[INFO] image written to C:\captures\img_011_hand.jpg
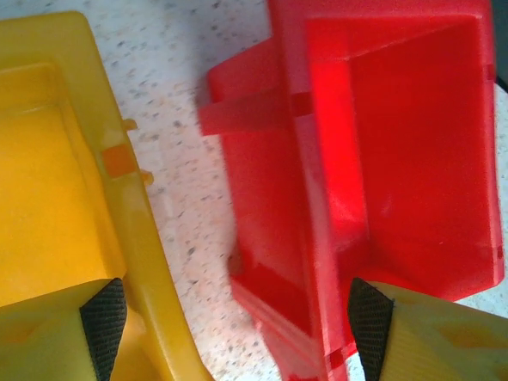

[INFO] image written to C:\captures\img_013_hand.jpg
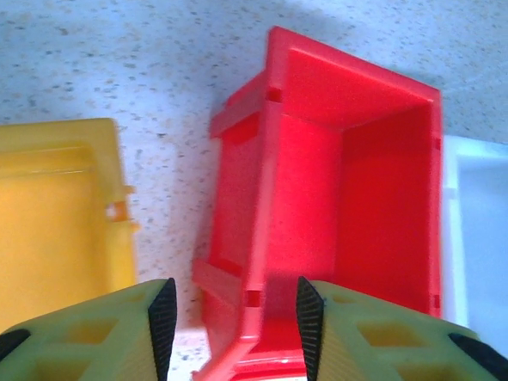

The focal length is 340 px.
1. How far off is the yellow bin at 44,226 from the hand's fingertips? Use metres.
It's 0.132 m.
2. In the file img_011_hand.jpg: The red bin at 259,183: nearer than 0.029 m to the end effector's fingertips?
no
